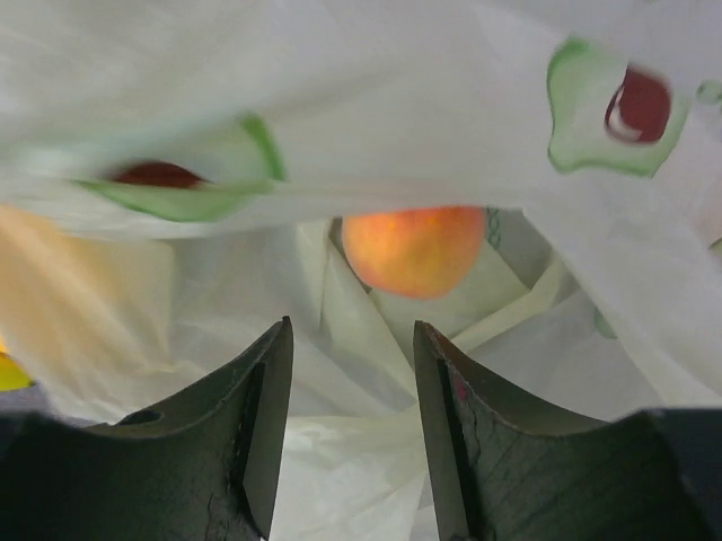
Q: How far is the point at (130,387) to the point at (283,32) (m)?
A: 0.179
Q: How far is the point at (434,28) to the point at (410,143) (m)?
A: 0.019
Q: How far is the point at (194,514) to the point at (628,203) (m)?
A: 0.118
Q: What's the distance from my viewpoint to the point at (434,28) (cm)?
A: 7.3
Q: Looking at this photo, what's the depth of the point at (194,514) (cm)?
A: 6.3
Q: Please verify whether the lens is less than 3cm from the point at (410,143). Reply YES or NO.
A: NO.
